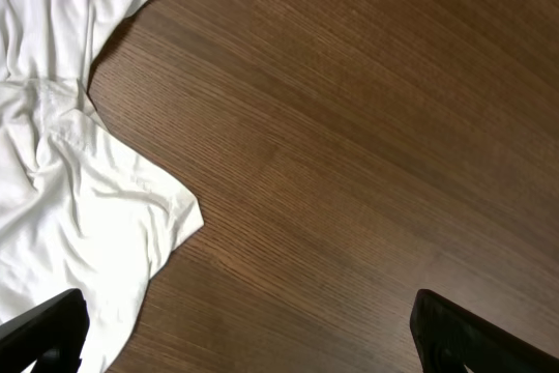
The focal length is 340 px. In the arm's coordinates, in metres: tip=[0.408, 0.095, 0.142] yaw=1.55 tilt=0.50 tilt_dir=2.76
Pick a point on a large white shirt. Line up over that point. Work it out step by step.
Large white shirt: pixel (55, 216)
Spot straight below the gripper: (210, 235)
Offset right in the picture ~ -0.101 m
Offset up in the picture ~ 0.015 m
Picture right, in the arm's axes = (cos(yaw), sin(yaw)) = (cos(1.55), sin(1.55)) = (0.021, 1.000)
Picture up, in the arm's axes = (-sin(yaw), cos(yaw)) = (-1.000, 0.021)
Move = offset right * picture right + offset up * picture up = -0.101 * (0.021, 1.000) + 0.015 * (-1.000, 0.021) = (-0.017, -0.101) m
Target = tip + move = (0.408, 0.095) + (-0.017, -0.101) = (0.391, -0.006) m
Length of the move = sqrt((-0.017)**2 + (-0.101)**2) = 0.102 m
Lined up before moving (within 0.02 m)? 0.102 >= 0.02, so no
